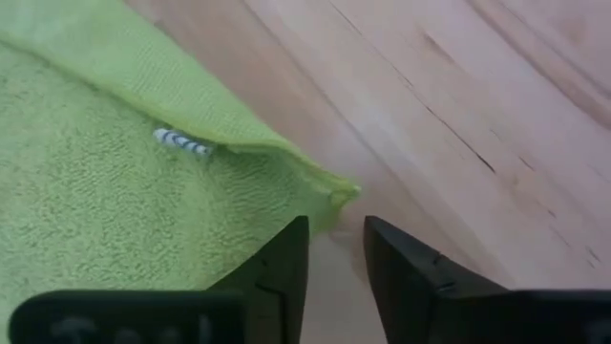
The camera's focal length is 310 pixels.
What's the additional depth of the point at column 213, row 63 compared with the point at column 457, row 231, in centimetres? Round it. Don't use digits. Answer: Two centimetres
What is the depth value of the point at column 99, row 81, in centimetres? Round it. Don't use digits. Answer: Thirteen centimetres
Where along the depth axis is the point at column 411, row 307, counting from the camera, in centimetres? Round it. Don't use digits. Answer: Seven centimetres
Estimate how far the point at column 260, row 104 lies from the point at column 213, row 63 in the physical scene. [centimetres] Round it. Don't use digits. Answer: Three centimetres
